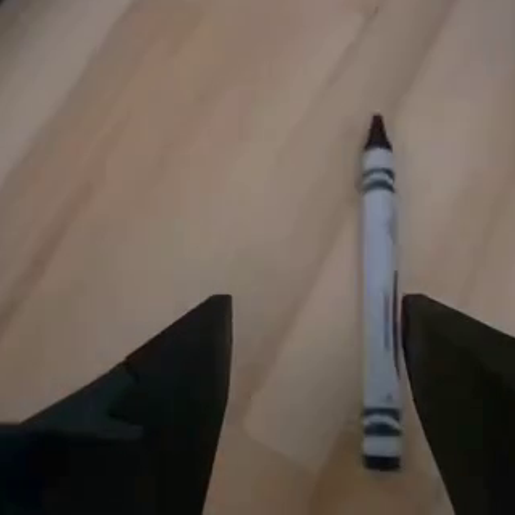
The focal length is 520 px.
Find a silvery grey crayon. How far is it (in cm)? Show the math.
Position in the image: (382, 396)
Endpoints: (380, 116), (382, 469)
Span in the image = √((382 − 380)² + (469 − 116)²) = 353 px
Real span ≈ 9.1 cm
Distance = focal length × real span / span in the image = 520 × 9.1 / 353 = 13.4 cm
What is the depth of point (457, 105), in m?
0.149
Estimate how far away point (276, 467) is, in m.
0.121
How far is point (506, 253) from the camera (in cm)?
13.6
